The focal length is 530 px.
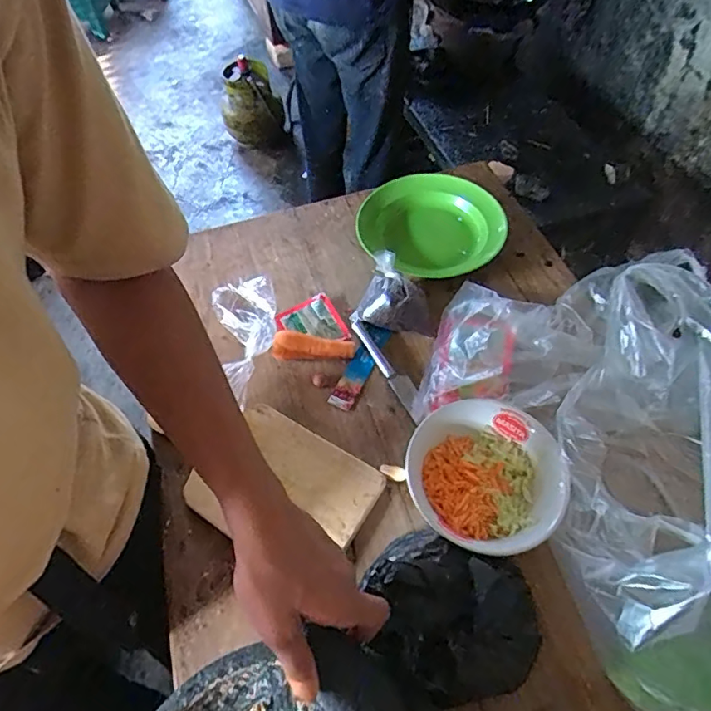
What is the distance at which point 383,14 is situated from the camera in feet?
3.59

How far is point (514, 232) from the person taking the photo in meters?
0.77

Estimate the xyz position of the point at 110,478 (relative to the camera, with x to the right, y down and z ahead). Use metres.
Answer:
(-0.211, 0.106, 0.456)

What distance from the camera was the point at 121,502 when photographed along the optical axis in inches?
17.91

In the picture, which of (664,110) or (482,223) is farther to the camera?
(664,110)

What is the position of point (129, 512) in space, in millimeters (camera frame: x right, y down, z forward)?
(-197, 136, 464)

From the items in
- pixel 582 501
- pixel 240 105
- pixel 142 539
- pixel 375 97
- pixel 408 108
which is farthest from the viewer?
pixel 240 105

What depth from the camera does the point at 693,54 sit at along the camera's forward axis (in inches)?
51.16

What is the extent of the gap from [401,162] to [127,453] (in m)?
1.26

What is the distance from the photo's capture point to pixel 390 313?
0.68 m

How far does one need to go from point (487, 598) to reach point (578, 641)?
11.6cm

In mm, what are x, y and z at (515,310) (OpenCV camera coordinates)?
(192, -55, 633)

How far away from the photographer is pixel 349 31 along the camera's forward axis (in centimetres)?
105.6

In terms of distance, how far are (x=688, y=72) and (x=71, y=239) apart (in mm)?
1505

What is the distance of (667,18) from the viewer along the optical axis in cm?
128.7

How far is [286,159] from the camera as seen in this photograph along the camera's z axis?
6.693ft

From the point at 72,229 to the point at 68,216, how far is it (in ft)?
0.05

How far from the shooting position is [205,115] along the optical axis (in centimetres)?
238.7

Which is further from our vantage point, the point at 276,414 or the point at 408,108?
the point at 408,108

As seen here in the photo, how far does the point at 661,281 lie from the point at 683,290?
0.060 ft

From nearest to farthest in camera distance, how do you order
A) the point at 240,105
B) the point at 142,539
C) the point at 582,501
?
1. the point at 582,501
2. the point at 142,539
3. the point at 240,105

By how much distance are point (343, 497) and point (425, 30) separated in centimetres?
141.1

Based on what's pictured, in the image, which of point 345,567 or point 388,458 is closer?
point 345,567
